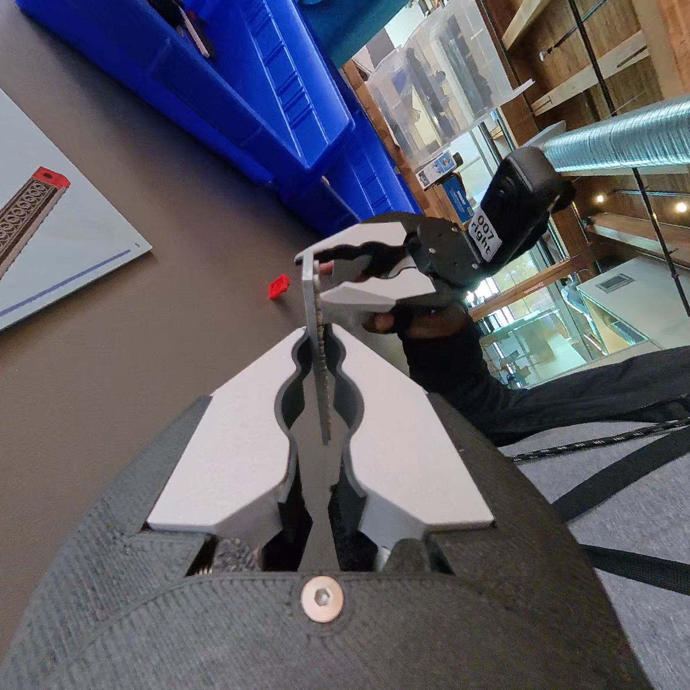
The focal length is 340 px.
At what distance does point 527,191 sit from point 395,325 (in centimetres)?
13.2

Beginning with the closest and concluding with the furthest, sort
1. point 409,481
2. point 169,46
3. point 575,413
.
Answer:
point 409,481, point 169,46, point 575,413

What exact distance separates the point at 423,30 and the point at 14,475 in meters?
1.84

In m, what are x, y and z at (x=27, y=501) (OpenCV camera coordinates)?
(-0.091, 0.045, 0.089)

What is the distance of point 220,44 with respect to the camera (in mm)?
405

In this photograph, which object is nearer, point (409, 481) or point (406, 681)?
point (406, 681)

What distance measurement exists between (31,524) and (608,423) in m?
0.41

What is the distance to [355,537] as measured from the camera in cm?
19.2

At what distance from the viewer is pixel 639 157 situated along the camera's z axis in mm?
3232

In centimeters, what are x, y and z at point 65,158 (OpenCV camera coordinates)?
(-13.3, -8.7, 15.9)

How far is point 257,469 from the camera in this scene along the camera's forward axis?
2.83 inches

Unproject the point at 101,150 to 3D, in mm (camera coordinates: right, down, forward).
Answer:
(-132, -104, 184)

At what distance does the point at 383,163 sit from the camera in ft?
1.82

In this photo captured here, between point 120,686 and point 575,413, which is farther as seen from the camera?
point 575,413

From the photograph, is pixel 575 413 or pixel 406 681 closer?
pixel 406 681

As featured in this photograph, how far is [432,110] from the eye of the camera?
1550mm

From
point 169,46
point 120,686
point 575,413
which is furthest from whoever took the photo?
point 575,413

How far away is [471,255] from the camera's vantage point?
0.32 metres

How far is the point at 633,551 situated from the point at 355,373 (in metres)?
0.25

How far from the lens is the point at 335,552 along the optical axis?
0.19m

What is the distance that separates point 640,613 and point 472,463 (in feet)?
0.72

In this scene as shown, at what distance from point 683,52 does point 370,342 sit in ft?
13.11

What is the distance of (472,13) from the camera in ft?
4.66
